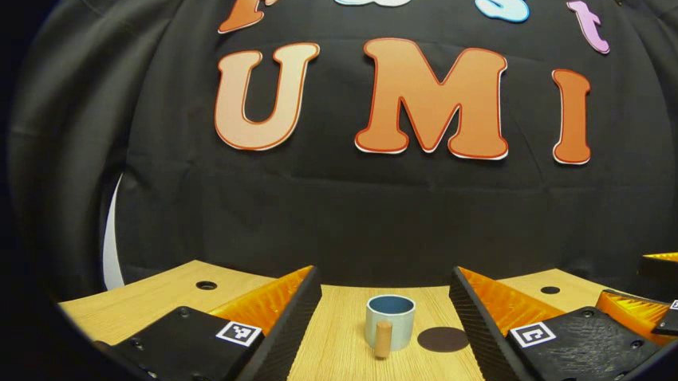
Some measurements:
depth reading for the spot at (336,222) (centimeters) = 58.3
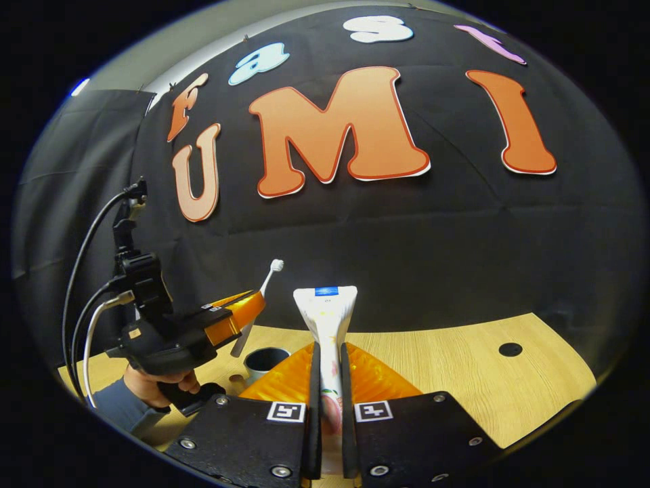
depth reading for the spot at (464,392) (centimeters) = 21.0
